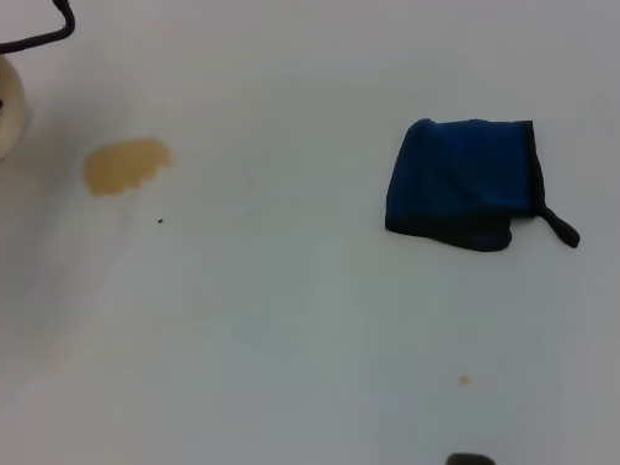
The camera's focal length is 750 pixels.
- Can you tell how far the stain at column 128, row 164 is from the camera?
- About 62.4 cm from the camera.
- Can u tell how long the stain at column 128, row 164 is
- 7.3 cm end to end.
- How far does the rag at column 464, row 182 lie from the point of view of this shot?
- Roughly 59.8 cm.
